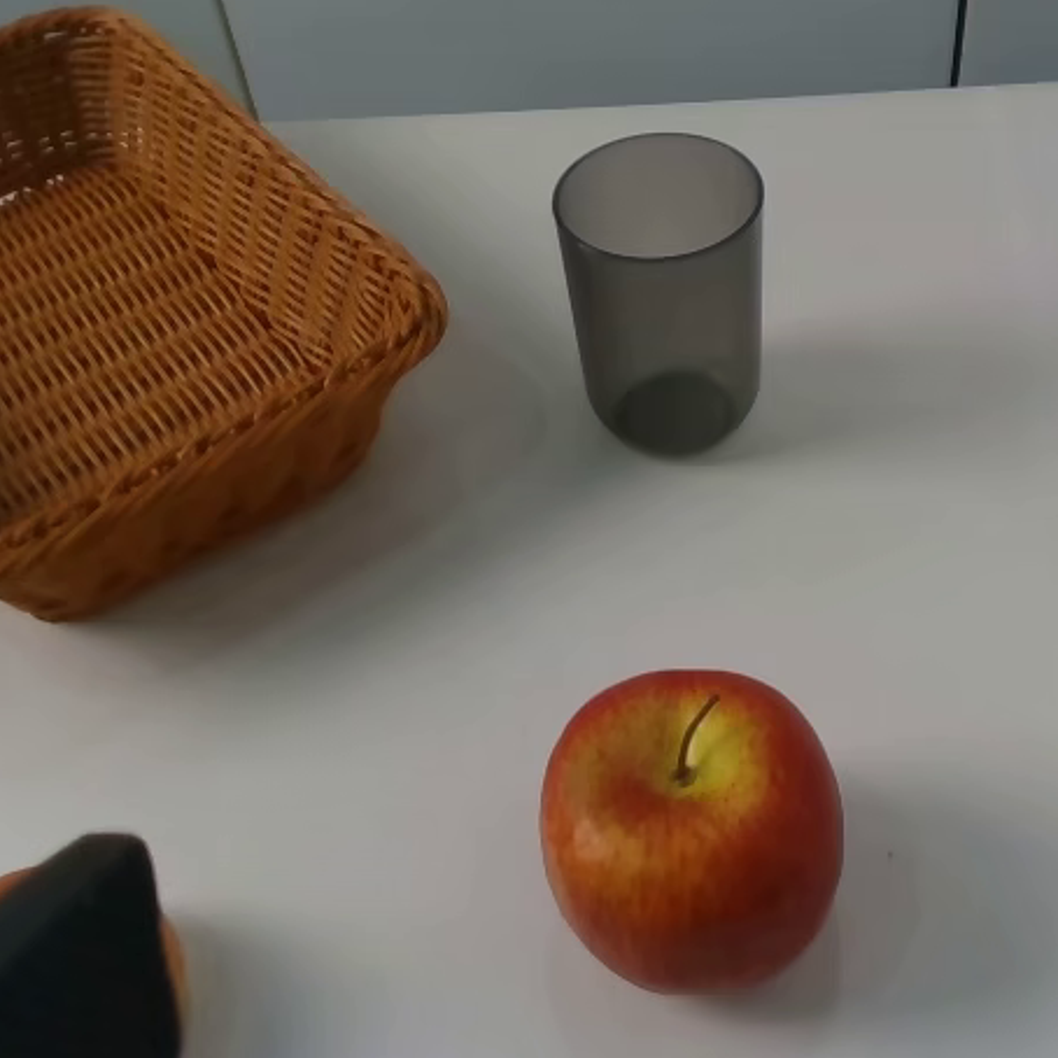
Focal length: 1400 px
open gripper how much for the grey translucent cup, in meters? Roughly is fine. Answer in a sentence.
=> Width-wise, the grey translucent cup comes in at 0.06 m.
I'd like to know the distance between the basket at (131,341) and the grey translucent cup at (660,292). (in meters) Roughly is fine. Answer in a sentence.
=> The direct distance between the basket and the grey translucent cup works out to 0.24 m.
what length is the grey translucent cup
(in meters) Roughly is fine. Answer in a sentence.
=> Based on the photo, the length of the grey translucent cup is estimated at 0.11 m.
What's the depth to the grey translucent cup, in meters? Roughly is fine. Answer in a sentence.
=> In this image, the depth of the grey translucent cup is roughly 0.45 m.
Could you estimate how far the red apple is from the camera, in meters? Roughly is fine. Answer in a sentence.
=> Along the camera's viewing axis, the red apple is 0.34 m out.
